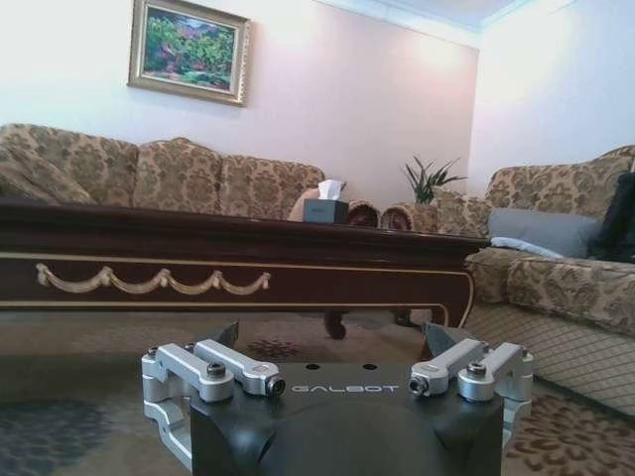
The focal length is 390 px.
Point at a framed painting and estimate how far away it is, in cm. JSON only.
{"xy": [190, 49], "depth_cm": 275.3}
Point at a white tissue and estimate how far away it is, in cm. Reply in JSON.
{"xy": [329, 187], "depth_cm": 133.7}
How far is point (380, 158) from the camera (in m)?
3.338
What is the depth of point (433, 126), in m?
3.509
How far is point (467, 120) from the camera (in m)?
3.644
